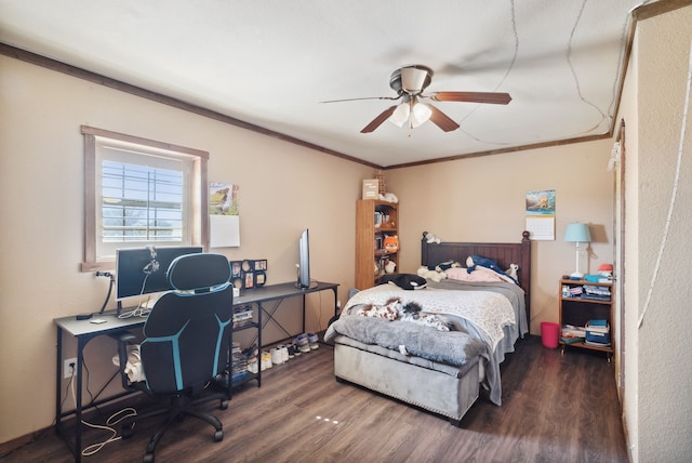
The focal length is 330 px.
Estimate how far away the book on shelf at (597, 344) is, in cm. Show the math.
Opposite edges: (584, 342), (610, 346)
Real size ≈ 27.5 cm
Apparent size = √((610 − 584)² + (346 − 342)²) = 26 px
Depth = focal length × real size ÷ apparent size = 330 × 27.5 ÷ 26 = 349.0 cm
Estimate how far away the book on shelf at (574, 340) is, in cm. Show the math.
Opposite edges: (560, 340), (584, 340)
Real size ≈ 25.7 cm
Apparent size = 584 − 560 = 24 px
Depth = focal length × real size ÷ apparent size = 330 × 25.7 ÷ 24 = 353.4 cm
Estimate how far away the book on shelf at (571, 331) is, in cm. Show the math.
Opposite edges: (560, 330), (585, 331)
Real size ≈ 27.8 cm
Apparent size = √((585 − 560)² + (331 − 330)²) = 25 px
Depth = focal length × real size ÷ apparent size = 330 × 27.8 ÷ 25 = 367.0 cm
